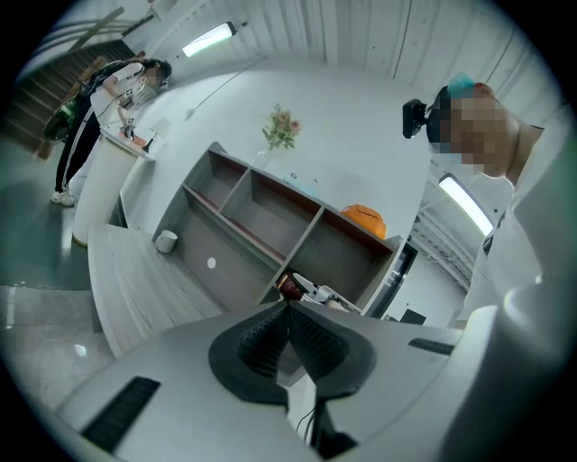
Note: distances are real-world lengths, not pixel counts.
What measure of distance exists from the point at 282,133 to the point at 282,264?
526 mm

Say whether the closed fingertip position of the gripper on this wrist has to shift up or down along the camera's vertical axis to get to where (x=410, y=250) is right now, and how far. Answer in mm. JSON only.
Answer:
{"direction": "down", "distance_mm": 348}

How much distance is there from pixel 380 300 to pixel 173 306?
322.1cm

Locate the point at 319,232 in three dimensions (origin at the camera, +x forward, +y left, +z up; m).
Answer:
(0.519, -0.117, 0.000)

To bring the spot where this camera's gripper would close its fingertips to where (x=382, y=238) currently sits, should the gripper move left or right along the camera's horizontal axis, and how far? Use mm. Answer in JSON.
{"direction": "right", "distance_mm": 270}

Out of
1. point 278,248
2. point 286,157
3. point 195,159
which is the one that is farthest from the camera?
point 195,159

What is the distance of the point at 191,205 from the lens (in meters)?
0.659

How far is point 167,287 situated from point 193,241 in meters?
0.288

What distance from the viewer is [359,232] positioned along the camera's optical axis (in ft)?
1.301

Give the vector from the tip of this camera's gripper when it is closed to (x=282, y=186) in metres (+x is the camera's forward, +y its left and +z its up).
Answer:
(0.355, 0.032, 0.215)

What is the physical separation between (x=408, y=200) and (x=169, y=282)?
106.9cm

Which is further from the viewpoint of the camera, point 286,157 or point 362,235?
point 286,157

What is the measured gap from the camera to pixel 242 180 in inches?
19.01

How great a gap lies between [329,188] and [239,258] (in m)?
0.491

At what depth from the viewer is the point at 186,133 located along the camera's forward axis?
2.914ft

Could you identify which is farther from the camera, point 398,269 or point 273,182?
point 398,269

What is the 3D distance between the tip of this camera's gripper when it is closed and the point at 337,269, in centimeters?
42.2

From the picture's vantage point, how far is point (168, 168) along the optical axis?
83.2 cm

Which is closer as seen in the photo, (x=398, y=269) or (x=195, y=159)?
(x=195, y=159)

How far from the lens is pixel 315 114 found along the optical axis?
64.7 centimetres

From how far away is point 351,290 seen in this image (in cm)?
46.2

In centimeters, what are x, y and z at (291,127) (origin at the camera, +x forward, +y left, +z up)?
(47.0, -0.9, 42.2)

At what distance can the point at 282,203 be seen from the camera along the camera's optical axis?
56.2 cm

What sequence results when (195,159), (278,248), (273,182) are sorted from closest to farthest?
(273,182)
(278,248)
(195,159)

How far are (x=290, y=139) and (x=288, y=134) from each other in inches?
1.11

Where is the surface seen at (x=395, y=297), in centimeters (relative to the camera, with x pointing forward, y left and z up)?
(223.4, -218.4, -134.5)

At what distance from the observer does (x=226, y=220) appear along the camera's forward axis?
0.463 metres
